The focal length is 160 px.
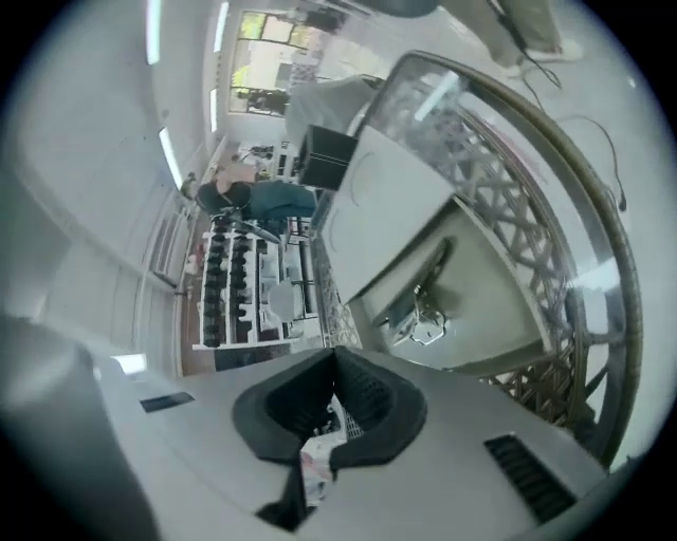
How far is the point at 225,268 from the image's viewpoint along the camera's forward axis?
2.45 metres

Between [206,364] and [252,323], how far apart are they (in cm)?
133.1

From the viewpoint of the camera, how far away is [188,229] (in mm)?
2724

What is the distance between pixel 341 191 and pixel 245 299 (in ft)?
8.70

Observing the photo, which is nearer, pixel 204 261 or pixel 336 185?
pixel 336 185

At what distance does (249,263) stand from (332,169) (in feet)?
9.23

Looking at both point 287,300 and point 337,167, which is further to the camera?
point 287,300

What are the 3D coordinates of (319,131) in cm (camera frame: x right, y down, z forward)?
(-3.0, -25.7, 24.8)

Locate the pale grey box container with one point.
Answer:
(497, 317)

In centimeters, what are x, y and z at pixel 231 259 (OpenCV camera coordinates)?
(-183.2, -13.4, 250.1)

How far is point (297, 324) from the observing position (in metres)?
2.51

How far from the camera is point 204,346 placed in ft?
6.04

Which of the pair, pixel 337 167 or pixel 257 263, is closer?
pixel 337 167

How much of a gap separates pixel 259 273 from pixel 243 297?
19.56 inches

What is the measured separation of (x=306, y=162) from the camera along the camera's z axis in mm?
256

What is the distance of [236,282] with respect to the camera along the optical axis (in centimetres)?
241.0

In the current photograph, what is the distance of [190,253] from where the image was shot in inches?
106.85

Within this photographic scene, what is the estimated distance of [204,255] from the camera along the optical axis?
2411 mm
